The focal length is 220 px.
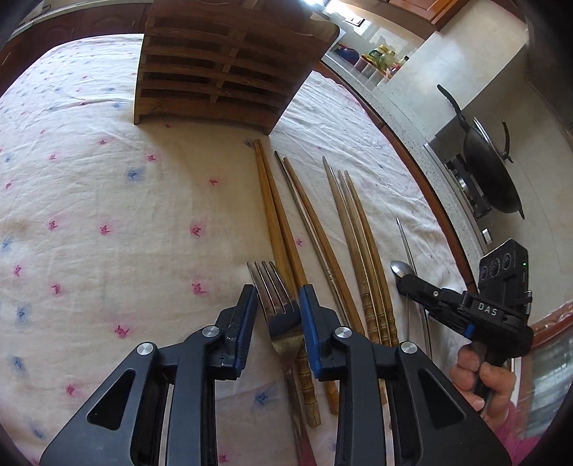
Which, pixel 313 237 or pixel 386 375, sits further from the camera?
pixel 313 237

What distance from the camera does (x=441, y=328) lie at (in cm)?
21.2

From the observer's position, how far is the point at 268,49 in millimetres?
129

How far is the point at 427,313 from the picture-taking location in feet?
0.680

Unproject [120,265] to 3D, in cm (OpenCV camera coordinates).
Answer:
(-8.4, 1.6, 9.8)

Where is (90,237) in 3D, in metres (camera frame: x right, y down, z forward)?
(-0.106, 0.001, 0.094)

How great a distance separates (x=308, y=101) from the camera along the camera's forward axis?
328 millimetres

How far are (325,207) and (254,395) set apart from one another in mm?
165

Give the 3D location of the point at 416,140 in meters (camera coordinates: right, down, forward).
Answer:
(0.366, -0.246, 0.451)

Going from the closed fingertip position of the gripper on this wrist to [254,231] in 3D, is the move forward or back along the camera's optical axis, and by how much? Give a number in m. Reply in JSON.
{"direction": "forward", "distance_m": 0.022}

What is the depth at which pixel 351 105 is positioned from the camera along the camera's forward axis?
0.473 m

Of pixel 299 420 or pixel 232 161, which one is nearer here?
pixel 299 420

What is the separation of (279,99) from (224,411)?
0.244 meters

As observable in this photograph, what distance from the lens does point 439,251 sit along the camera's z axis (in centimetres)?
31.5

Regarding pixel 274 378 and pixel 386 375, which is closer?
pixel 386 375

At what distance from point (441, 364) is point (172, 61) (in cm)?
41.5

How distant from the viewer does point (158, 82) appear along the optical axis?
0.407 ft

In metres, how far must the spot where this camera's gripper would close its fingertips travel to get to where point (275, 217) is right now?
0.059

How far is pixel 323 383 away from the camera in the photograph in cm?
11.9

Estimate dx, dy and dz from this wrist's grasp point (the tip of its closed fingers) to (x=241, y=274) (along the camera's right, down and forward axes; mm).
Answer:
(-20, -11, 2)

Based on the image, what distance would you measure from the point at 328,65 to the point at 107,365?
891 mm

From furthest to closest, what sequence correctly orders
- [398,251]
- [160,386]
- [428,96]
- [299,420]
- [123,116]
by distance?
[428,96] > [398,251] > [123,116] > [299,420] > [160,386]

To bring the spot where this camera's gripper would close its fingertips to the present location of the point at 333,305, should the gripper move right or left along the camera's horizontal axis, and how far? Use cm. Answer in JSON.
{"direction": "right", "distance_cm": 4.3}

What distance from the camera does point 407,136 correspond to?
431 millimetres

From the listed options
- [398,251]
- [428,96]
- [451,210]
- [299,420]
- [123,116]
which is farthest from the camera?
[428,96]

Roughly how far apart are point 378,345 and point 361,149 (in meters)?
0.333

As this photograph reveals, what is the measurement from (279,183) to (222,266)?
94 millimetres
